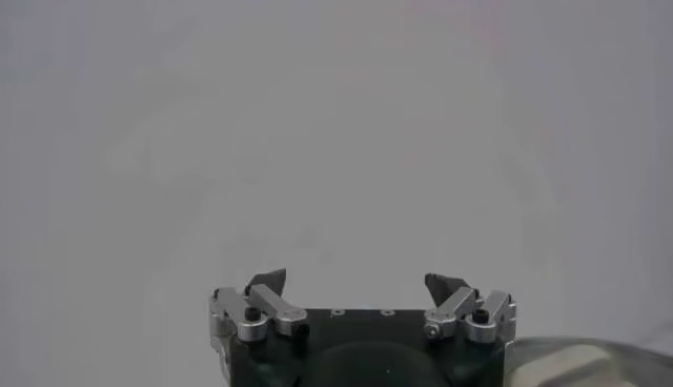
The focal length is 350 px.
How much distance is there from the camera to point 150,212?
450 mm

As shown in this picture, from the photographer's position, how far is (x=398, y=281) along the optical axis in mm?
447

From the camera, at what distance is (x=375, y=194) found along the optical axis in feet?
1.468

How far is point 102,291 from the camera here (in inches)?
17.65

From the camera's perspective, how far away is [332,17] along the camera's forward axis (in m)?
0.446

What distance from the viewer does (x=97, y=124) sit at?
17.18 inches

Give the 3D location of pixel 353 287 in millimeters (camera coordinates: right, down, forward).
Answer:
(22, 114, 450)

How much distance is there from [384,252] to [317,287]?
9.8 centimetres

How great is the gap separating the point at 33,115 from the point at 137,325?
293 millimetres

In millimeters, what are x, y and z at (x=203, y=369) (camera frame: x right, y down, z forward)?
(-181, 231, 468)

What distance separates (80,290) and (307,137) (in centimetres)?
35.3

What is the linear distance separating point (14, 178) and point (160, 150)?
17.2cm

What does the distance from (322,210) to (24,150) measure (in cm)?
37.2

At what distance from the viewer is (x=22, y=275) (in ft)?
1.397

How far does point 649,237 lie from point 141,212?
0.602 metres

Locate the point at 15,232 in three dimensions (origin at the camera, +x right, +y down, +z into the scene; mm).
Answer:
(-394, 41, 421)

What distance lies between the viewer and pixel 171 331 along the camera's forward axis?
18.25 inches

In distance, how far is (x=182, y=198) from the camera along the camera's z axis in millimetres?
448
